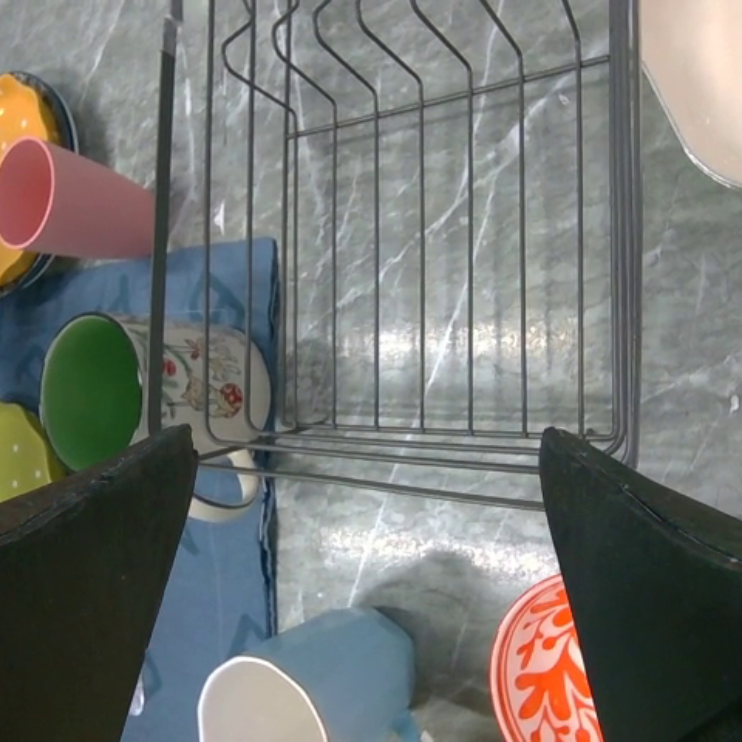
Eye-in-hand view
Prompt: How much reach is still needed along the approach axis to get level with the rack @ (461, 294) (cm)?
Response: Around 18.6 centimetres forward.

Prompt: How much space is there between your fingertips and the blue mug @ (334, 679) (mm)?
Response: The gap is 197 millimetres.

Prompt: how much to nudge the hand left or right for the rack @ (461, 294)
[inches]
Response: 1.9 inches right or so.

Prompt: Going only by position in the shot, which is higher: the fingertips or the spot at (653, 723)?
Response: In the shot, the fingertips appear higher than the spot at (653, 723).

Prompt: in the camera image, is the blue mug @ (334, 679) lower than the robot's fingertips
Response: Yes.

